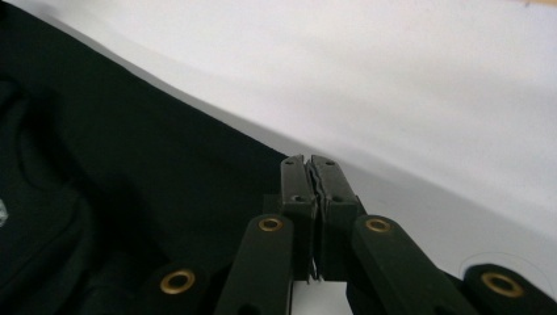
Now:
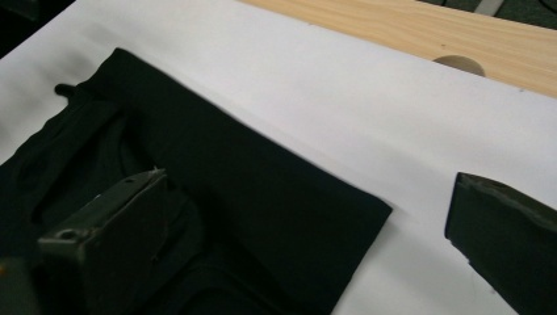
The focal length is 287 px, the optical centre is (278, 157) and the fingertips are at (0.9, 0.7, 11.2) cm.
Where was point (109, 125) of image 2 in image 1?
[6, 110]
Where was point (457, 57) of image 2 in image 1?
out of view
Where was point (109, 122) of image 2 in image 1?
[7, 108]
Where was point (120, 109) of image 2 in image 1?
[16, 90]
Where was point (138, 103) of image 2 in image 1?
[49, 81]
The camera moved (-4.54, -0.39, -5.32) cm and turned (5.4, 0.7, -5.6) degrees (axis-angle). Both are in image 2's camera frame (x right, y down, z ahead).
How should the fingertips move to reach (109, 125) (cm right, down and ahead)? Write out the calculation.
Match in image 1: (6, 110)
Lens distortion: small
Without the rotation = (6, 110) rotated by (-5.4, -0.7, 5.6) degrees = (8, 111)
Parallax in x = 8 - 109 = -101 px
Pixels from centre = 8 - 278 = -270 px
Depth = (focal length × move right - pixels from centre × move ahead) / parallax = (287 × (-4.54) - (-270) × (-5.32)) / (-101) = (-1302.98 - 1436.4) / (-101) = -2739.38 / (-101) = 27.1 cm
Right of the camera ≈ -16.1 cm
Down from the camera ≈ -3.1 cm
Offset = (right, down, depth) - fingertips = (-16.1, -3.1, 27.1) - (0.9, 0.7, 11.2) = (-17.0, -3.8, 15.9) cm
Between the fingers? no
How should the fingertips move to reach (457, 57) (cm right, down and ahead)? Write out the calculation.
Match in image 1: out of view, so can't triangulate
Estimated depth ≈ 27.0 cm
Right of the camera ≈ 17.1 cm
Down from the camera ≈ -9.6 cm
Offset = (right, down, depth) - fingertips = (17.1, -9.6, 27.0) - (0.9, 0.7, 11.2) = (16.2, -10.3, 15.8) cm
Between the fingers? no
